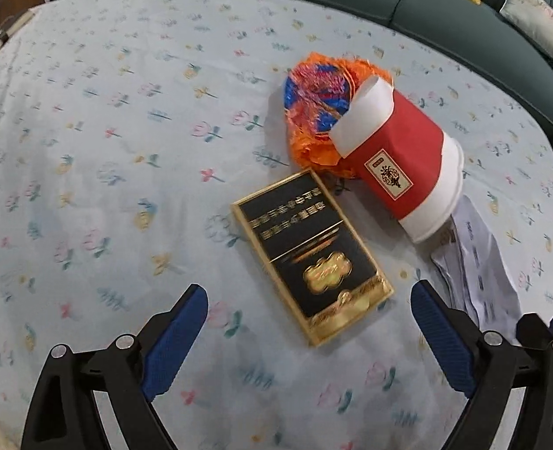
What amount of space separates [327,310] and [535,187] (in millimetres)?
274

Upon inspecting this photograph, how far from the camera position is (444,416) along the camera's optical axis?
123mm

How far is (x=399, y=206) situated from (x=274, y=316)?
0.306 ft

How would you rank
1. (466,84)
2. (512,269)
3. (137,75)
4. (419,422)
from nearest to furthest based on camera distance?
1. (419,422)
2. (512,269)
3. (137,75)
4. (466,84)

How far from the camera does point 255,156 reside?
0.581 feet

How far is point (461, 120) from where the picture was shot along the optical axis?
0.211 metres

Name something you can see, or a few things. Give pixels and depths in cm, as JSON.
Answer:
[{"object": "counter", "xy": [87, 133], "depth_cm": 17.6}, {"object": "flat black box", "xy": [313, 256], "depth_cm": 14.5}]

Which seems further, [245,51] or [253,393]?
[245,51]

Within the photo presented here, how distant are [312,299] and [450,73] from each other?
309 millimetres

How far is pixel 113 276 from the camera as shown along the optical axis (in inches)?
5.64

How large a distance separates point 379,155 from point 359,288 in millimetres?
73

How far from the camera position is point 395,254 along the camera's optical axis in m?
0.160

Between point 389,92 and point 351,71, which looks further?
point 351,71

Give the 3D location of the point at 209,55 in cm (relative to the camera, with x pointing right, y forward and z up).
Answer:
(-6.7, 21.2, 15.6)

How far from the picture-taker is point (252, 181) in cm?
17.1

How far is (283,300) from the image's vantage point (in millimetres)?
147

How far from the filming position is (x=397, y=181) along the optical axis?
0.135m

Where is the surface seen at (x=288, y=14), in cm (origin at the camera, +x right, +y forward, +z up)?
(0.7, 24.8, 24.6)
